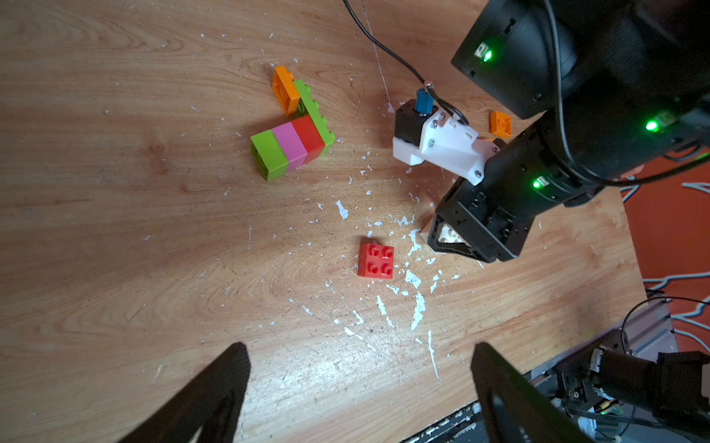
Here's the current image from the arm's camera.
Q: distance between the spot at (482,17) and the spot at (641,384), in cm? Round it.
49 centimetres.
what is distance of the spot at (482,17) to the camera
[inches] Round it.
6 inches.
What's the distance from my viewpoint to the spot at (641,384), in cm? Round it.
34 centimetres.
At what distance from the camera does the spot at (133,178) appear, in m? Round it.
0.20 metres.
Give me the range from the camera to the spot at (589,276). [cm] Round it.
43 centimetres.
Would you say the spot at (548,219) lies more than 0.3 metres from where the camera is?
Yes.
